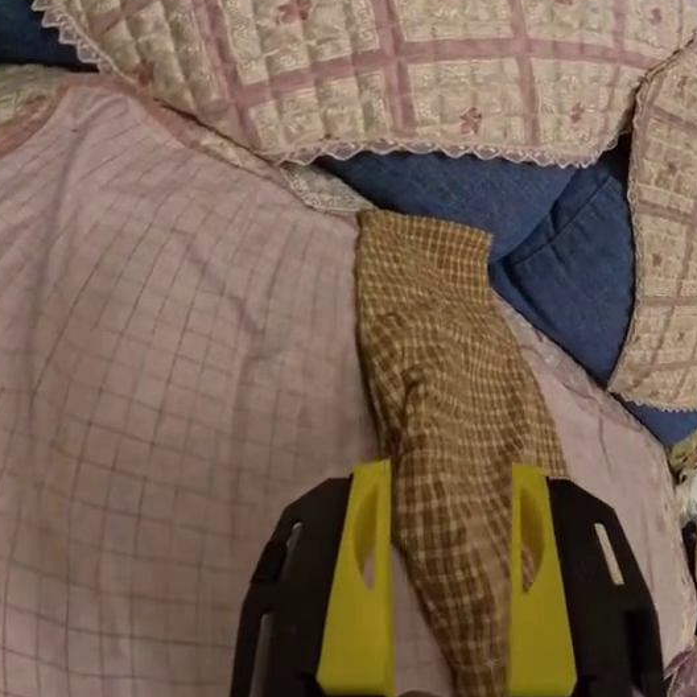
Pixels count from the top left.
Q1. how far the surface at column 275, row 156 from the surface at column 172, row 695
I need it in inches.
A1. 23 inches

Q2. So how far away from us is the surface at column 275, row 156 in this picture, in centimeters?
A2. 52 centimeters

